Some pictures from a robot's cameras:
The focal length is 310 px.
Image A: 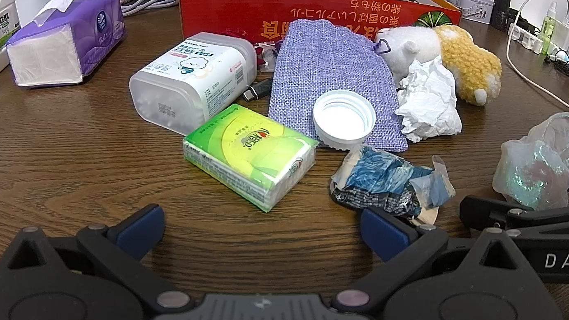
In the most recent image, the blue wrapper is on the right.
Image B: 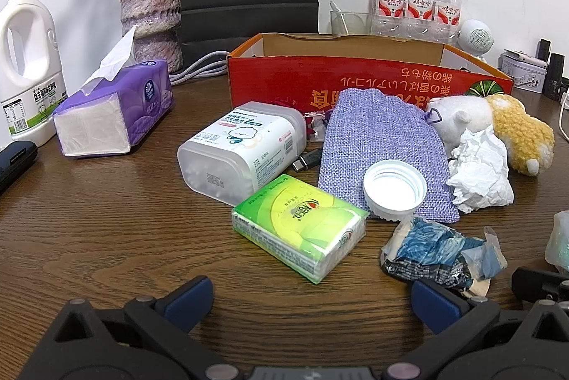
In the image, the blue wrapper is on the right.
